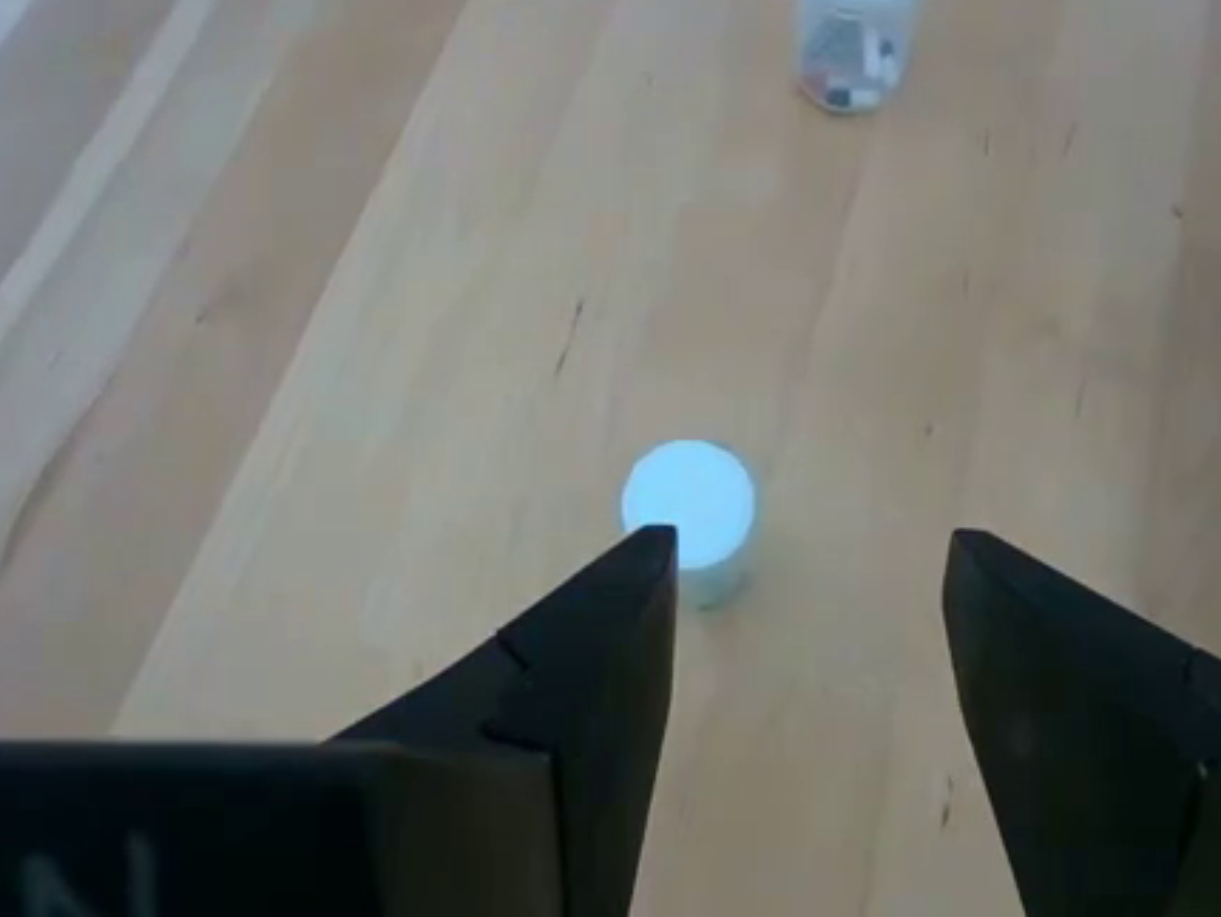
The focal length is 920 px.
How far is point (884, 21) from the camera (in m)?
0.250
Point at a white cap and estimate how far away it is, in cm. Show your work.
Pixel: (688, 489)
Edges: (637, 462), (744, 537)
Size in pixels = √((744 - 637)² + (537 - 462)²) = 131 px
Physical size ≈ 2.6 cm
Depth = focal length · physical size / size in pixels = 920 · 2.6 / 131 = 18.3 cm
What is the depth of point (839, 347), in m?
0.259
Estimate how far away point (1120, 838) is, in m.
0.067
